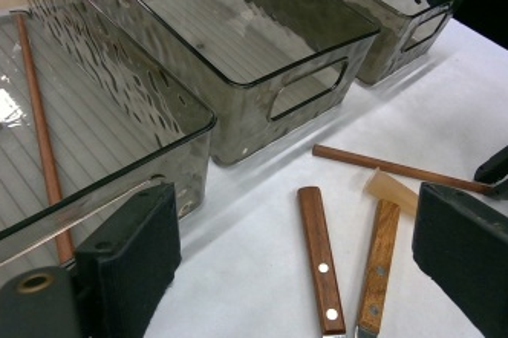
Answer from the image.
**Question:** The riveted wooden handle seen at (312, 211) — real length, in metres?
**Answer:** That's around 0.096 m.

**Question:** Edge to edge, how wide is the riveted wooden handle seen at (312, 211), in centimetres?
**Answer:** Something like 1.5 cm.

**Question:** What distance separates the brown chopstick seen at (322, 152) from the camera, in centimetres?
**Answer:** The depth is 27.0 cm.

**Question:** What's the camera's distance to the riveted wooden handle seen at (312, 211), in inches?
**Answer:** The depth is 8.9 in.

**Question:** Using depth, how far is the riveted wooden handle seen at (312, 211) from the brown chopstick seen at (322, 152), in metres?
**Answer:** roughly 0.064 m

